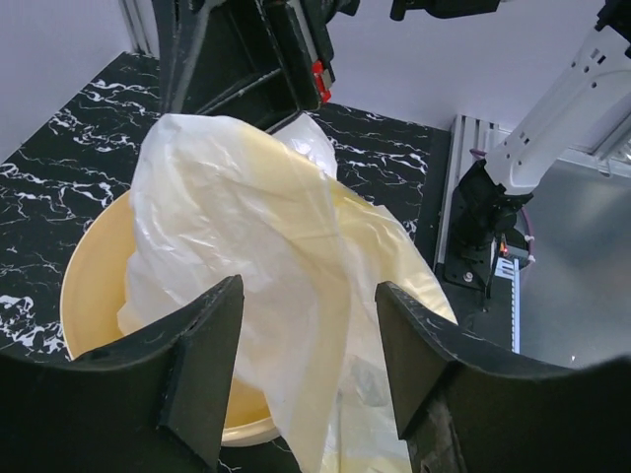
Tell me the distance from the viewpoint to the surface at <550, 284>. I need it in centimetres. 60.1
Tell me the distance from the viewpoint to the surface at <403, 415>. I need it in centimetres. 10.6
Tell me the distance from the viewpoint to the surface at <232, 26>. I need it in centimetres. 17.2
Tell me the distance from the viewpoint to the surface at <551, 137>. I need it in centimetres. 43.2
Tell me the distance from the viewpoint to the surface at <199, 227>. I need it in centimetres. 15.3
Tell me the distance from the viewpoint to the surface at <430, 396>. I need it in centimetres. 8.2
